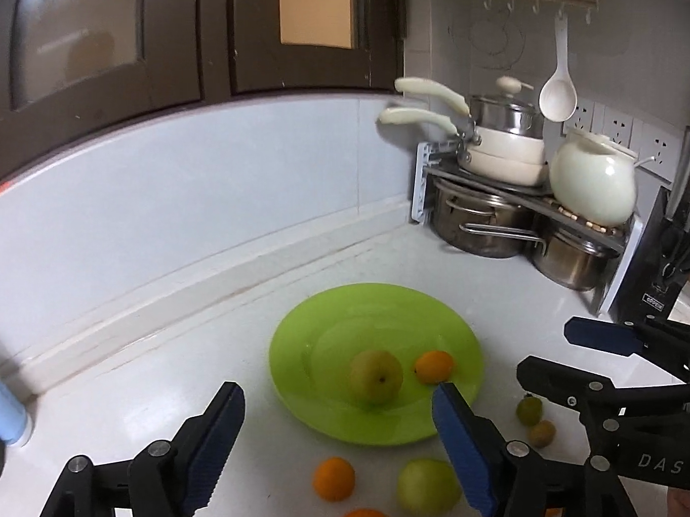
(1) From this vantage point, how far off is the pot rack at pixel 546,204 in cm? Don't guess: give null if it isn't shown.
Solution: 38.4
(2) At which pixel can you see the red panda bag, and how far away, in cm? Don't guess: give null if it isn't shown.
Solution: null
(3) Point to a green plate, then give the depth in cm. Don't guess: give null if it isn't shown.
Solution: 332,418, 25.5 centimetres
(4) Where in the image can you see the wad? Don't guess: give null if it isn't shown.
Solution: null
